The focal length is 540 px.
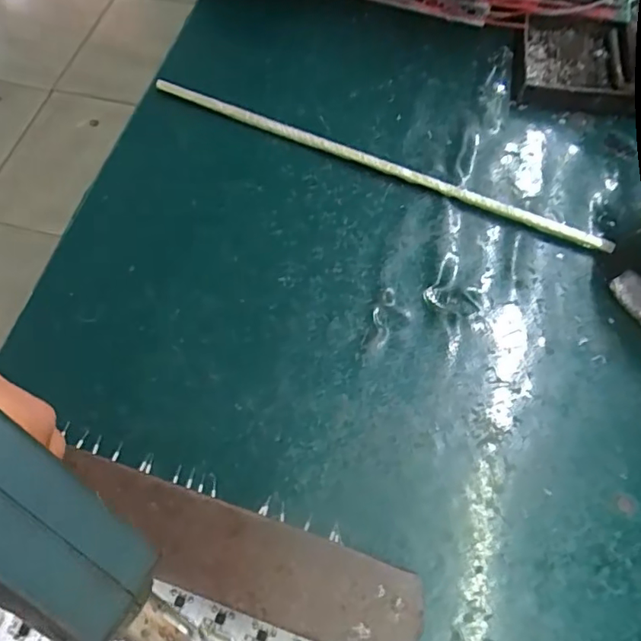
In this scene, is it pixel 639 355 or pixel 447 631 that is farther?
pixel 639 355

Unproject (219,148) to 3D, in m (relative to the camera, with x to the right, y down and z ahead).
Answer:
(-0.060, -0.102, 0.318)

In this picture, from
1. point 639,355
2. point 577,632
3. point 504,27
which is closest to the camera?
point 577,632

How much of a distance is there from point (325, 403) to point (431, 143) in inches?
6.44

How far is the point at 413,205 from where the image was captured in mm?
292

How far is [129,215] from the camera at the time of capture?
0.303m

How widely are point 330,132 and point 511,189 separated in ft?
0.351

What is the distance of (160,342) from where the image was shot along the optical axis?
269 millimetres

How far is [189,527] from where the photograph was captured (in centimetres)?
21.4

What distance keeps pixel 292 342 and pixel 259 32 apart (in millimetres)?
307

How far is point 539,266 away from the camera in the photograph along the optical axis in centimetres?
27.7

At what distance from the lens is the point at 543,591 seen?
8.46 inches

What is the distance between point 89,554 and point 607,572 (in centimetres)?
19.9

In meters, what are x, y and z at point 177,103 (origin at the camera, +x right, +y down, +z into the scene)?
(-0.090, -0.137, 0.340)

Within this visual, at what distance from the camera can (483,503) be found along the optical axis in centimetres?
22.8

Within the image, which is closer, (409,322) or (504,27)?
(409,322)

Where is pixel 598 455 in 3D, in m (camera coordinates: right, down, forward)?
(0.123, 0.060, 0.238)

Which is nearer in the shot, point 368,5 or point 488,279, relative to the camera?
point 488,279

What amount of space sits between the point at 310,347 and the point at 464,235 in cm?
10.2

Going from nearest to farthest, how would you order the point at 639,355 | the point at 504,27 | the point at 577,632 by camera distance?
the point at 577,632
the point at 639,355
the point at 504,27

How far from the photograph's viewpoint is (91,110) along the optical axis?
1270 mm

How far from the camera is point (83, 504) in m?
0.129

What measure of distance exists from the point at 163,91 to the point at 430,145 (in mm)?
170
